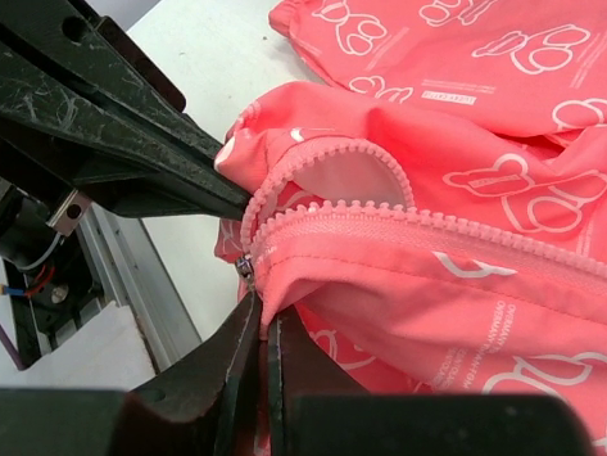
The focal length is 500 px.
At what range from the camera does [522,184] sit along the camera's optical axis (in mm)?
214

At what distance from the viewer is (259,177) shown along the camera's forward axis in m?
0.156

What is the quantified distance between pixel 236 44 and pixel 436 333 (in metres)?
0.485

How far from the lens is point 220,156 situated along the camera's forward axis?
15.7 cm

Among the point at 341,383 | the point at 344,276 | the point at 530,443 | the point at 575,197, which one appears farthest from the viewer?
the point at 575,197

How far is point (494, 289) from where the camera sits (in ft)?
0.434

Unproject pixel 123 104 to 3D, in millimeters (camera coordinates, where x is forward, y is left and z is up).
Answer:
(159, 57, 39)

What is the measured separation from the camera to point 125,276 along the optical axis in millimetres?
442

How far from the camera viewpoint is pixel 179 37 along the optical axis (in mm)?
614

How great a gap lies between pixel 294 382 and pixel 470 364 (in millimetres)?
77

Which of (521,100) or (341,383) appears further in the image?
(521,100)

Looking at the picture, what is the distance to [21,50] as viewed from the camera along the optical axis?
0.158m

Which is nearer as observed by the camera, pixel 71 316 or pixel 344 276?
pixel 344 276

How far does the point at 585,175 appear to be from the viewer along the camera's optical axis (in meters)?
0.226

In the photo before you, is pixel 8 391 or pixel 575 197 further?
pixel 575 197

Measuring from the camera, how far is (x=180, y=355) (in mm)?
368

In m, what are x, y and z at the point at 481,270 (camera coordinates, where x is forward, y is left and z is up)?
(0.129, -0.045, -0.011)

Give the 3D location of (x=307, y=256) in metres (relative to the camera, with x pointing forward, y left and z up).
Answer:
(0.121, -0.001, -0.007)

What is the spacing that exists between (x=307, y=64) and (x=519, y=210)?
0.880 ft

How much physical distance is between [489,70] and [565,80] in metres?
0.051

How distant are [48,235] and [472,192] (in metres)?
0.407

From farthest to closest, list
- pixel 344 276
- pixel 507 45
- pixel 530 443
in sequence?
pixel 507 45 → pixel 344 276 → pixel 530 443

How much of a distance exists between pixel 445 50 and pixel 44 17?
0.923 feet
